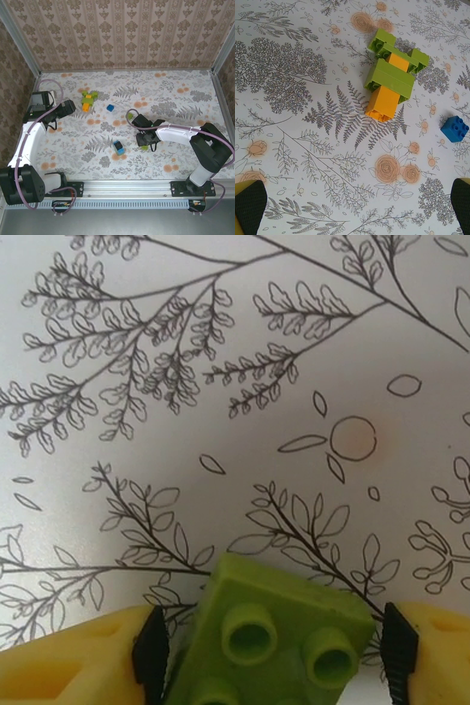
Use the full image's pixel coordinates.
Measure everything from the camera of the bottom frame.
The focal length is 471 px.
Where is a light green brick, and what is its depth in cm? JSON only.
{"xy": [279, 609], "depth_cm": 8.4}
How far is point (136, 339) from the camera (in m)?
0.087
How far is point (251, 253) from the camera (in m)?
0.085
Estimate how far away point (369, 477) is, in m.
0.092
